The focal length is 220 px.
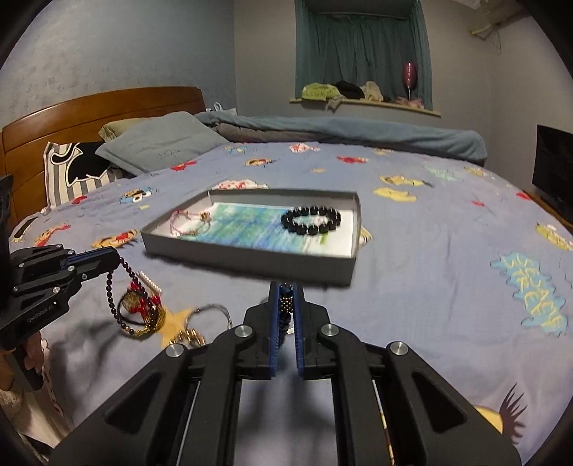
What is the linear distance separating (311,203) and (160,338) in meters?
0.302

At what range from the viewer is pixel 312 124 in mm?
1109

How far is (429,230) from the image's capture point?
28.2cm

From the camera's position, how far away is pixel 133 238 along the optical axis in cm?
32.1

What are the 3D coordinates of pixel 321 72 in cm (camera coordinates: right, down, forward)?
(46.6, -198.1, 213.5)

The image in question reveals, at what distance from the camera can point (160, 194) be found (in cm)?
51.8

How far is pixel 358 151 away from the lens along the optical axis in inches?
36.03

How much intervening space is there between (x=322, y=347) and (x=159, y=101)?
5.665 ft

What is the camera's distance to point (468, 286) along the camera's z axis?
0.170 m

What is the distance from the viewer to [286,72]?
189.6cm

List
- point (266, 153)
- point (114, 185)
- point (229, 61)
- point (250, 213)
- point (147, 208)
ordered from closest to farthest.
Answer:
point (250, 213) → point (147, 208) → point (114, 185) → point (266, 153) → point (229, 61)

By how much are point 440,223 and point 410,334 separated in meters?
0.243

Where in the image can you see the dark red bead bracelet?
(116, 287)

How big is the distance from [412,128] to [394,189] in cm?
82.0

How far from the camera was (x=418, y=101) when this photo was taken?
1706mm

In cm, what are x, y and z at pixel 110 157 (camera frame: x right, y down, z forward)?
(-77.3, -34.4, 71.1)

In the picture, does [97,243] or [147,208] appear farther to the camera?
[147,208]
